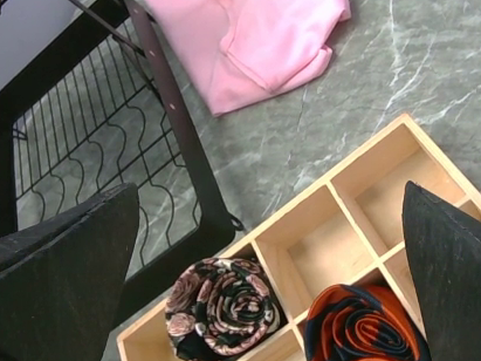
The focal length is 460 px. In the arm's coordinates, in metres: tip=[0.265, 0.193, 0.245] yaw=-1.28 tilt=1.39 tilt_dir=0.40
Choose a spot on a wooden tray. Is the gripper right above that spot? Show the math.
Wooden tray: at (336, 235)
Going straight down, the gripper lands at: (444, 297)
Gap right in the image ≈ -0.079 m
Gap up in the image ≈ 0.056 m
Image right, in the arm's axes = (cos(yaw), sin(yaw)) = (cos(-1.28), sin(-1.28)) = (0.287, -0.958)
Image up, in the arm's axes = (-sin(yaw), cos(yaw)) = (0.958, 0.287)
Move = gap right · image right + gap up · image up = -0.079 · (0.287, -0.958) + 0.056 · (0.958, 0.287) = (0.031, 0.092) m
Target = tip + move = (0.265, 0.193) + (0.031, 0.092) = (0.296, 0.285) m
Distance to move = √(0.031² + 0.092²) = 0.097 m
Lined up (within 0.02 m)? 0.097 ≥ 0.02, so no
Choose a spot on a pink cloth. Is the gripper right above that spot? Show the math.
Pink cloth: at (247, 7)
Going straight down, the gripper lands at: (444, 297)
Gap right in the image ≈ -0.163 m
Gap up in the image ≈ 0.327 m
Image right, in the arm's axes = (cos(yaw), sin(yaw)) = (cos(-1.28), sin(-1.28)) = (0.287, -0.958)
Image up, in the arm's axes = (-sin(yaw), cos(yaw)) = (0.958, 0.287)
Move = gap right · image right + gap up · image up = -0.163 · (0.287, -0.958) + 0.327 · (0.958, 0.287) = (0.266, 0.250) m
Target = tip + move = (0.265, 0.193) + (0.266, 0.250) = (0.531, 0.443) m
Distance to move = √(0.266² + 0.250²) = 0.365 m
Lined up (within 0.02 m)? 0.365 ≥ 0.02, so no
